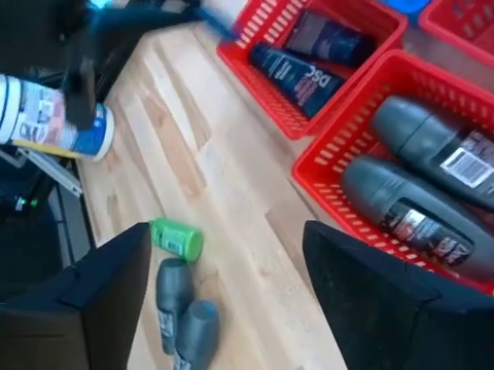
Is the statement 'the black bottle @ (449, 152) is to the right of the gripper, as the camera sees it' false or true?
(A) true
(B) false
(A)

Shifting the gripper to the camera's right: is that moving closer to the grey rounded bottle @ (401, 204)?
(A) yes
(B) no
(A)

